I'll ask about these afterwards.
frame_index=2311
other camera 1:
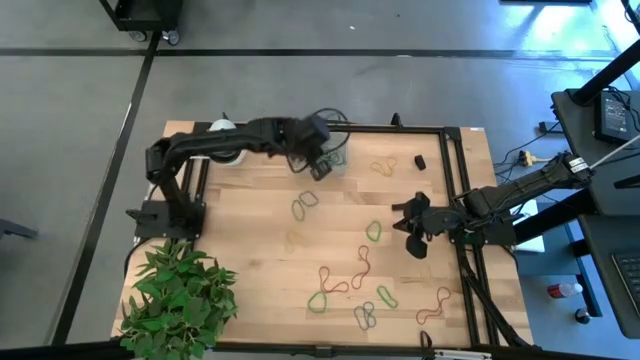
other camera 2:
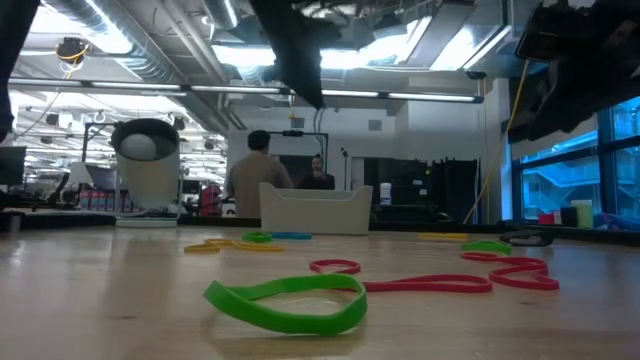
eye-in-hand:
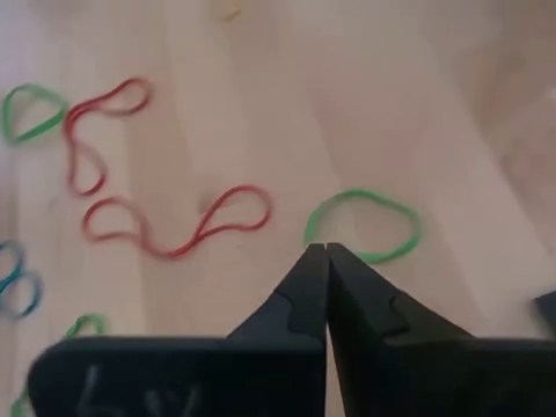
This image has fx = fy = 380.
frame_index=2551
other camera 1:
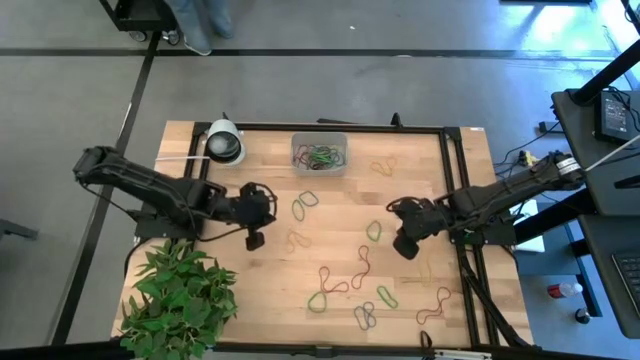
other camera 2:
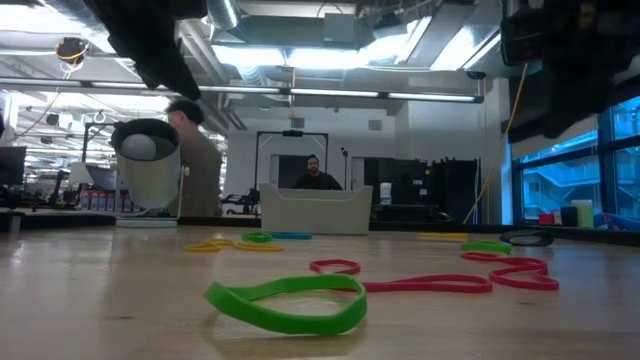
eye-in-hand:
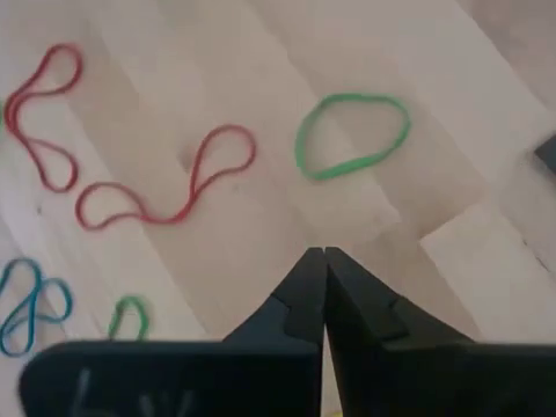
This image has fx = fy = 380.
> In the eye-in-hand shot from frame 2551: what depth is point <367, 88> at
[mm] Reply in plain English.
216 mm or so.
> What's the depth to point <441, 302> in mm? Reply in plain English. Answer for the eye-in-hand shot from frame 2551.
Point <441, 302> sits about 205 mm away.
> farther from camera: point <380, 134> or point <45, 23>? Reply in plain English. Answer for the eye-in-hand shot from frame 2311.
Probably point <45, 23>.
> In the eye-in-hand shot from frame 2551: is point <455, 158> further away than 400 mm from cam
no
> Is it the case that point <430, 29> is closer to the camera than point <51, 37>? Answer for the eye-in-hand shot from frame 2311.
yes
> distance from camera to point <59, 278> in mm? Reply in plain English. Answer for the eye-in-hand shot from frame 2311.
Approximately 258 mm.
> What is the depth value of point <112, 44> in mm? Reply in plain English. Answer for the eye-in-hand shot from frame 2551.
The depth is 258 mm.
